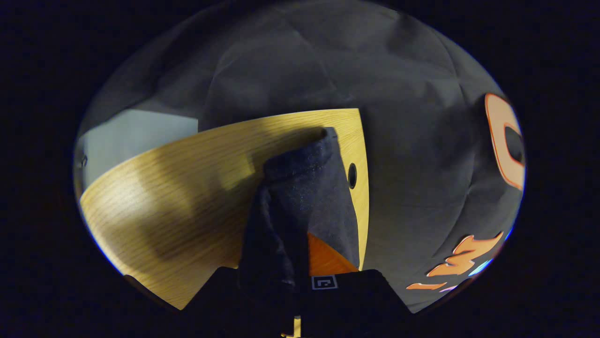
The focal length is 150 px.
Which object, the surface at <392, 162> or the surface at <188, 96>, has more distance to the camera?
surface at <188, 96>
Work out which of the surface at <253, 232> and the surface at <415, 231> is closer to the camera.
surface at <253, 232>
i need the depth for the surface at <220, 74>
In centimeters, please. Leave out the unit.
35.5
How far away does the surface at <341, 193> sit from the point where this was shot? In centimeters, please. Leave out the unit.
20.5
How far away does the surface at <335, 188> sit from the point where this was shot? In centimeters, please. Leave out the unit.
19.1
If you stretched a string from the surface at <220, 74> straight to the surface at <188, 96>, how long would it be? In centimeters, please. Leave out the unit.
28.1
